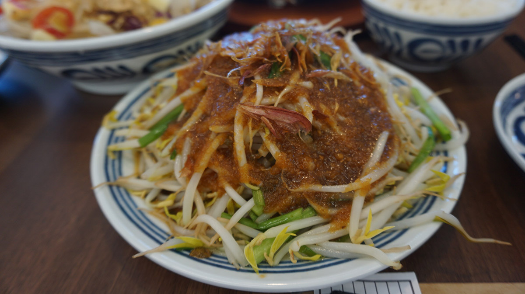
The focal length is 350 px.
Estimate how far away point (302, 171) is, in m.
0.194
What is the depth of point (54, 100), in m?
0.346
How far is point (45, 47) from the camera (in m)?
0.271
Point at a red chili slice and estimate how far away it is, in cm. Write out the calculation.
Position in the image: (55, 21)
Edges: (33, 19), (74, 23)
Span in pixels = sqrt((74 - 33)^2 + (23 - 19)^2) = 41 px
True span ≈ 3.6 cm
Depth = focal length * true span / span in pixels = 350 * 3.6 / 41 = 30.7 cm
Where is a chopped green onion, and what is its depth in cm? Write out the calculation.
Position in the image: (286, 218)
Edges: (257, 228), (314, 210)
Span in pixels = sqrt((314 - 257)^2 + (228 - 210)^2) = 60 px
True span ≈ 3.4 cm
Depth = focal length * true span / span in pixels = 350 * 3.4 / 60 = 19.8 cm
